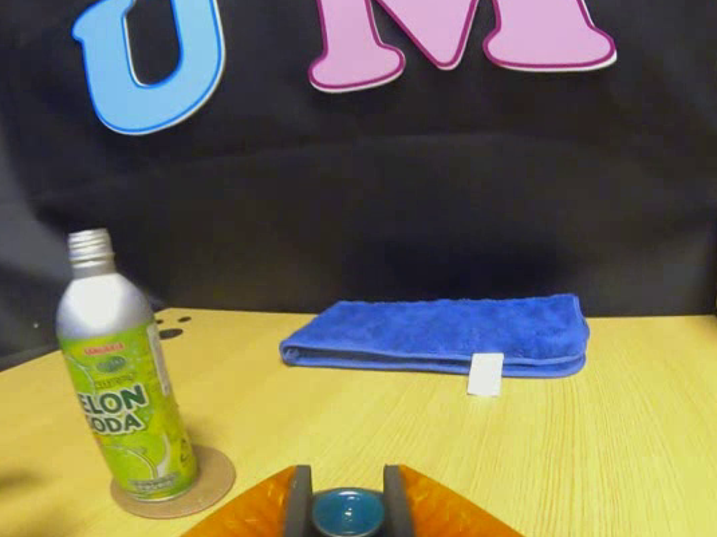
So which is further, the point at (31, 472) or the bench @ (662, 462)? the point at (31, 472)
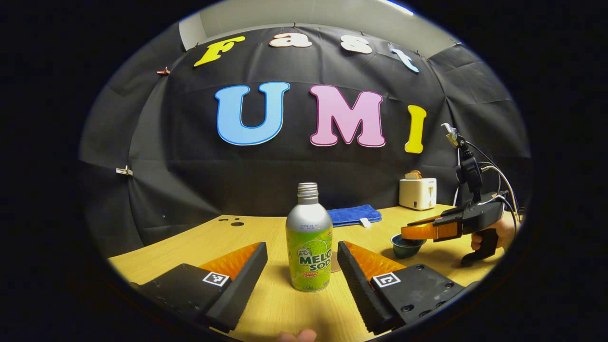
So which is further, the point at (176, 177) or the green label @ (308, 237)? the point at (176, 177)
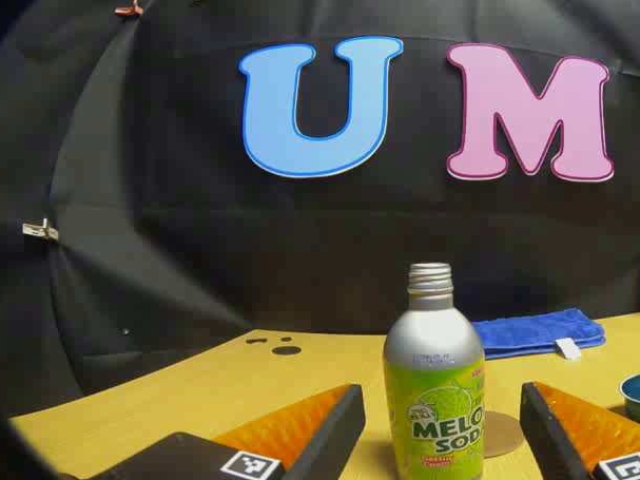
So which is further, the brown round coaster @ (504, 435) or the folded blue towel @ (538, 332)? the folded blue towel
